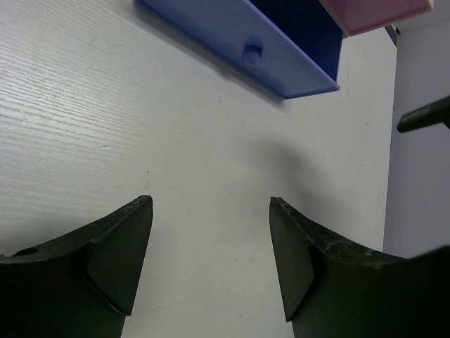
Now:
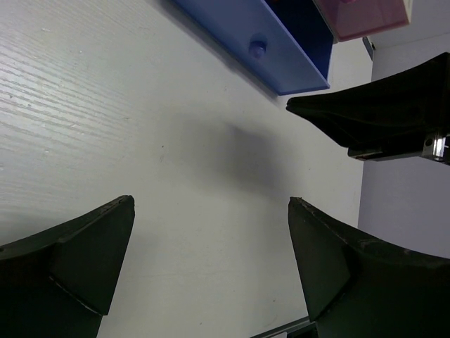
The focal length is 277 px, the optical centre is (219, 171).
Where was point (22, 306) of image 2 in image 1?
on the gripper
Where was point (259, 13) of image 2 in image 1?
[247, 16]
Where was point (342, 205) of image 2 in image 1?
[364, 209]
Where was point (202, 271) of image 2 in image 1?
[202, 298]
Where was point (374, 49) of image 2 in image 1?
[398, 34]
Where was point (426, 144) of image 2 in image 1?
moved
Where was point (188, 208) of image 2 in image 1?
[182, 233]
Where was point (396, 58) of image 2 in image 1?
[425, 42]
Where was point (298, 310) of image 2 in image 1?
hidden
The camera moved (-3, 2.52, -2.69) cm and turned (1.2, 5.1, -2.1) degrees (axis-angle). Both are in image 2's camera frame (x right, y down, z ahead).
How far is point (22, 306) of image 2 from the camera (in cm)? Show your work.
Match in image 1: it moves with the camera, so can't triangulate
Estimated depth ≈ 6.8 cm
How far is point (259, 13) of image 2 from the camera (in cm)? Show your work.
Match in image 1: (247, 16)
Lens distortion: small
Without the rotation = (247, 16) rotated by (-1.2, -5.1, 2.1) degrees = (228, 25)
Shift in x = 228 - 259 = -31 px
Pixels from centre = 228 - 219 = 9 px
Depth = (focal length * move right - pixels from centre * move ahead) / shift = (277 * (-3) - 9 * (-2.69)) / (-31) = (-831 - (-24.21)) / (-31) = -806.79 / (-31) = 26.0 cm
